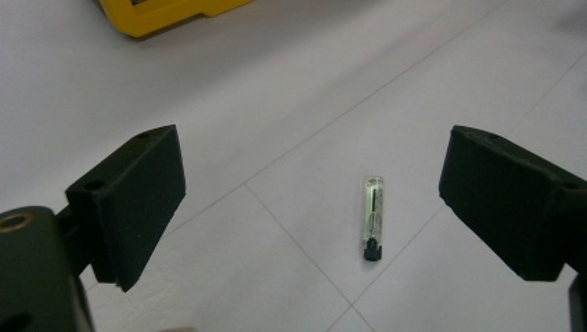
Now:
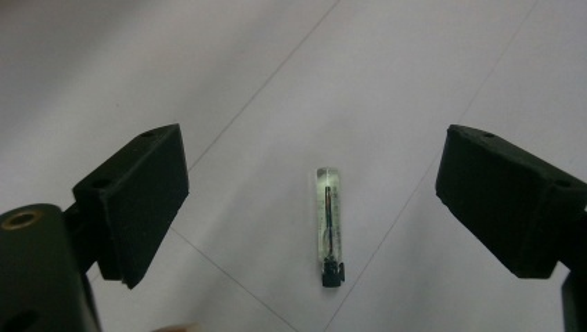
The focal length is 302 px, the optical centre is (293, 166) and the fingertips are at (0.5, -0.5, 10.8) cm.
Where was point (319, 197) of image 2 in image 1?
[368, 196]
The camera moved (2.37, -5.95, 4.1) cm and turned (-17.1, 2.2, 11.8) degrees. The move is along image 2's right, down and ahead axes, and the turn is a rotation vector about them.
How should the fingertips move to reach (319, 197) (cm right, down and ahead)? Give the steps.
In image 1: (368, 196)
Lens distortion: small
Without the rotation = (368, 196) rotated by (17.1, -2.2, -11.8) degrees = (353, 91)
Shift in y = 91 - 197 = -106 px
Pixels from centre = 91 - 166 = -75 px
Depth = (focal length * move down - pixels from centre * move ahead) / shift = (302 * (-5.95) - (-75) * 4.1) / (-106) = (-1796.9 - (-307.5)) / (-106) = -1489.4 / (-106) = 14.1 cm
Right of the camera = (x - centre x) * depth / focal length = (319 - 293) * 14.1 / 302 = 1.2 cm
Down from the camera = (y - centre y) * depth / focal length = (197 - 166) * 14.1 / 302 = 1.4 cm
Offset = (right, down, depth) - fingertips = (1.2, 1.4, 14.1) - (0.5, -0.5, 10.8) = (0.7, 1.9, 3.3) cm
Is that point where the fingertips would close? no
